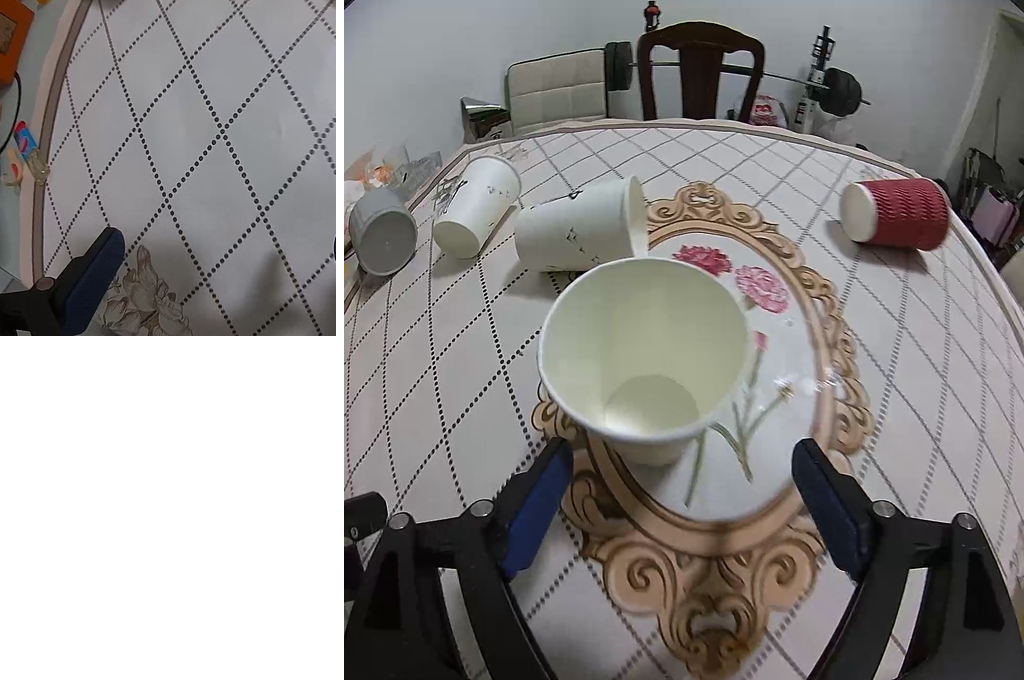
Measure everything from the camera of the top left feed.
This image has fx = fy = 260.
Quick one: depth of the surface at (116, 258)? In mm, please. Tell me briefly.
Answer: The depth of the surface at (116, 258) is 109 mm.
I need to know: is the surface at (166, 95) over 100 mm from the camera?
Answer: Yes.
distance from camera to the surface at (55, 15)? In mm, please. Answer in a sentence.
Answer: The distance from the camera to the surface at (55, 15) is 277 mm.
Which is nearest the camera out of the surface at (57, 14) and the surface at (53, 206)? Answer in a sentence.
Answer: Of the surface at (57, 14) and the surface at (53, 206), the lower depth value goes to the surface at (53, 206).
